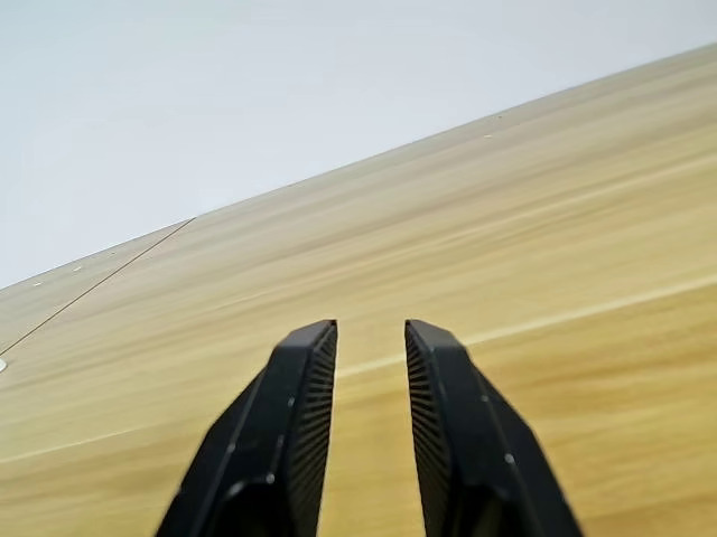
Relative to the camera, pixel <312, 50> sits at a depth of 45 cm.
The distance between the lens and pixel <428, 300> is 20 cm.
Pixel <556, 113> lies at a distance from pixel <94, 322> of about 59 cm.
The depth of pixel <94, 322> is 33 cm.
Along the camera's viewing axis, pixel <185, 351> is 24 cm out.
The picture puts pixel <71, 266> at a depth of 60 cm.
